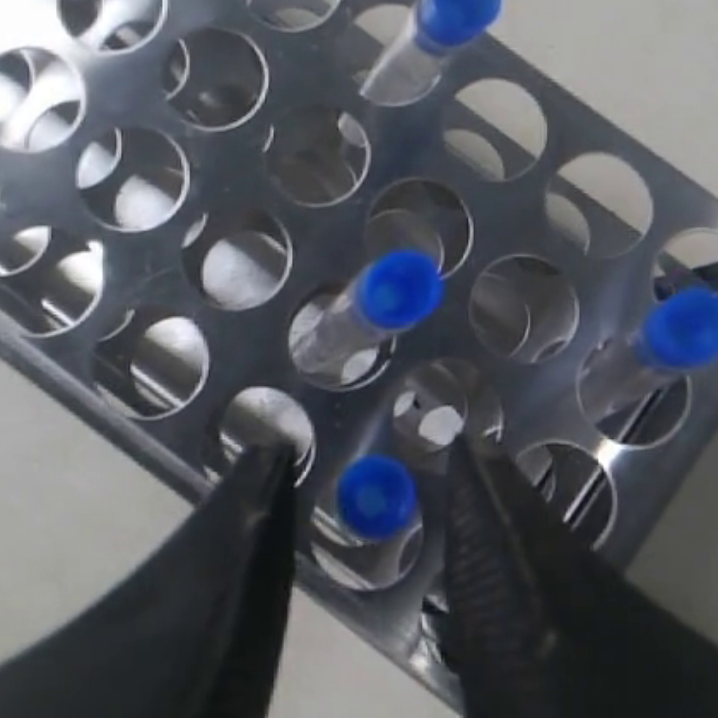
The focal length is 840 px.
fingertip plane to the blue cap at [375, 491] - 2.6 cm
